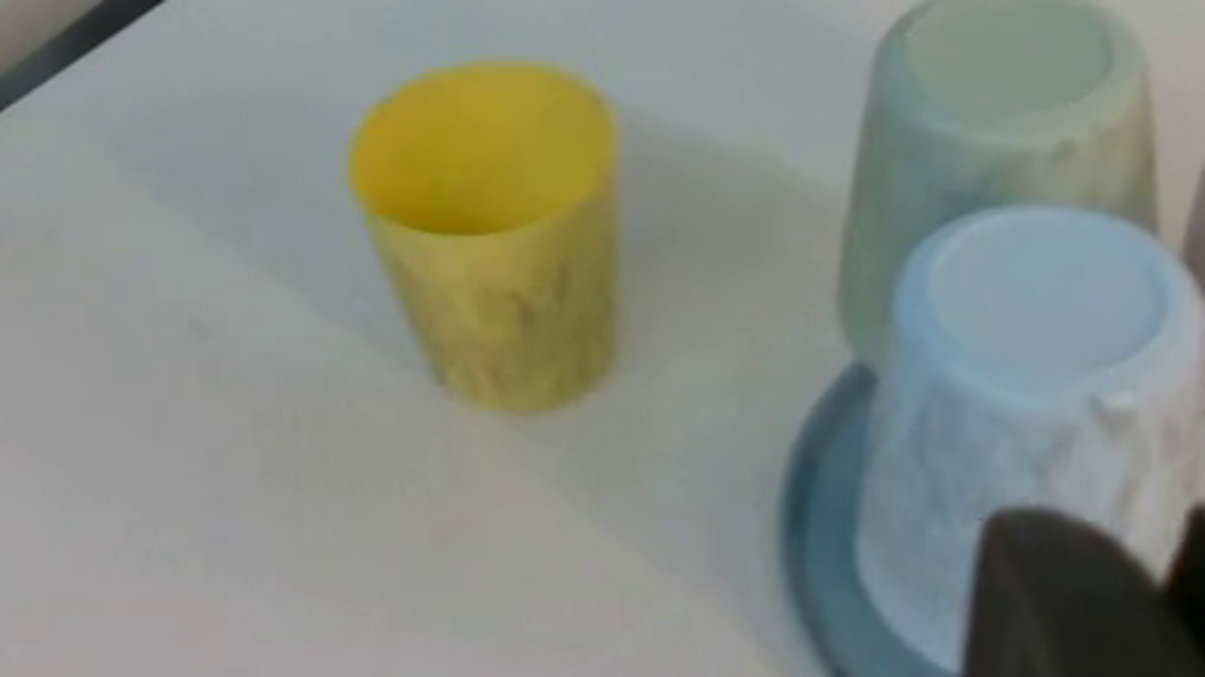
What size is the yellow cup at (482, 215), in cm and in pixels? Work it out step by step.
Physical size ≈ 9.9 cm
Edge pixels: (482, 65), (482, 402)
Size in pixels = 402 − 65 = 337 px
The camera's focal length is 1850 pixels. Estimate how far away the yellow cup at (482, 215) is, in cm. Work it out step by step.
Distance from the camera = focal length × physical size ÷ size in pixels = 1850 × 9.9 ÷ 337 = 54.3 cm
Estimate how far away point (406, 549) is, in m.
0.522
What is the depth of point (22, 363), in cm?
60.9
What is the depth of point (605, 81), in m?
0.663
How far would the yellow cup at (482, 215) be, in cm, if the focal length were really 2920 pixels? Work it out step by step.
Distance from the camera = focal length × physical size ÷ size in pixels = 2920 × 9.9 ÷ 337 = 85.8 cm
